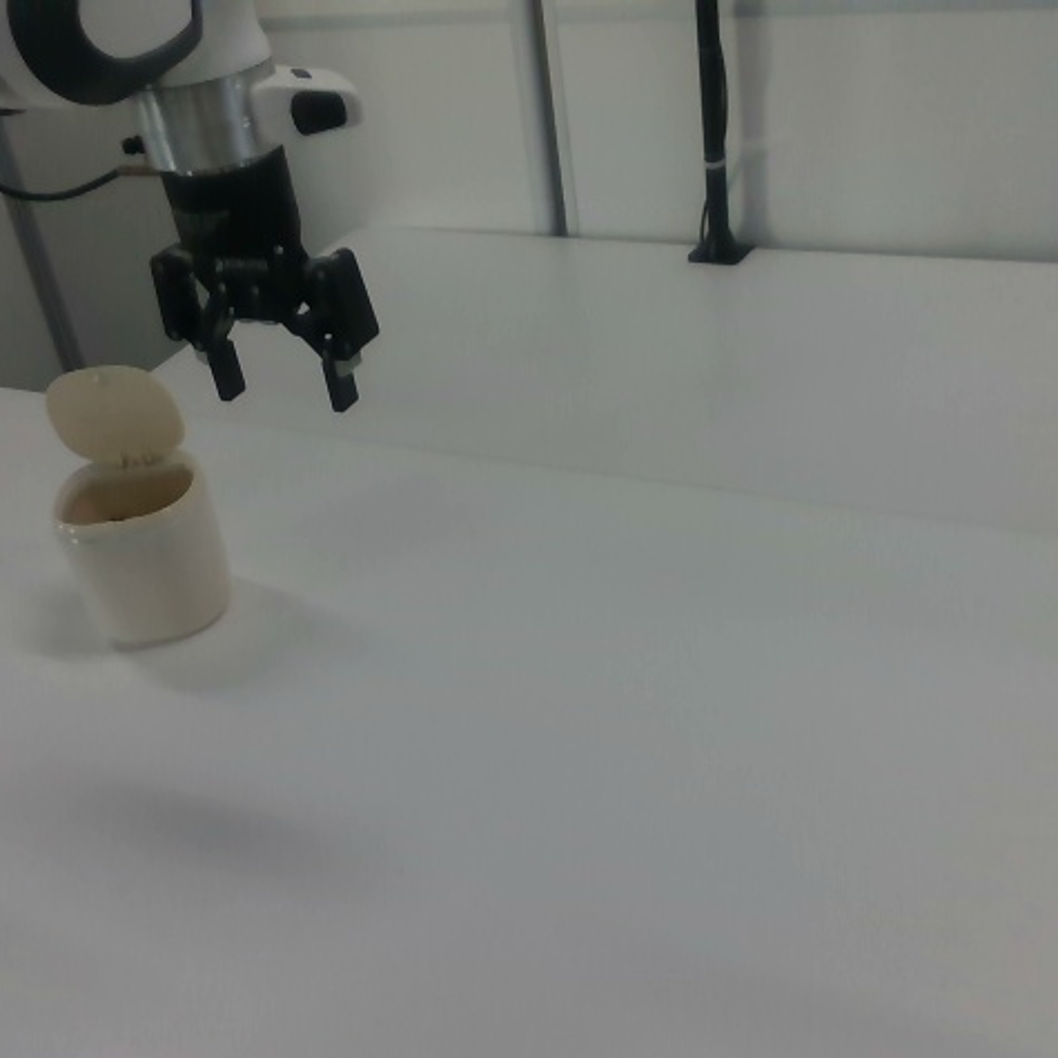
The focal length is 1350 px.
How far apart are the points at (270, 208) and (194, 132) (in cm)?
6.4
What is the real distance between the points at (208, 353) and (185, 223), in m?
0.113
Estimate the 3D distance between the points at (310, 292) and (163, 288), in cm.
10.0
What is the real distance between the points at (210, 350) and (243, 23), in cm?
22.1
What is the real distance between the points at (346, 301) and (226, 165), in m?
0.104
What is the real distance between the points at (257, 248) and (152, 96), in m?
0.102
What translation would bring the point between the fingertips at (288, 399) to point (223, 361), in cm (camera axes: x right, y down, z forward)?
-4.3, -2.5, 0.2
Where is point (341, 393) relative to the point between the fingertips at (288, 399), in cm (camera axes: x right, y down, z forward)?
4.0, -0.1, -3.4
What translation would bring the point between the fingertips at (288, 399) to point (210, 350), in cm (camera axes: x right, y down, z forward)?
-5.1, -3.2, -0.4
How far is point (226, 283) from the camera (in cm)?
84.1
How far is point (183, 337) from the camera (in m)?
0.891
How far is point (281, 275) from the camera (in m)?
0.827
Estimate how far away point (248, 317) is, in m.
0.858
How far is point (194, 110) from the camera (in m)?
0.753
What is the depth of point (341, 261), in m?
0.819
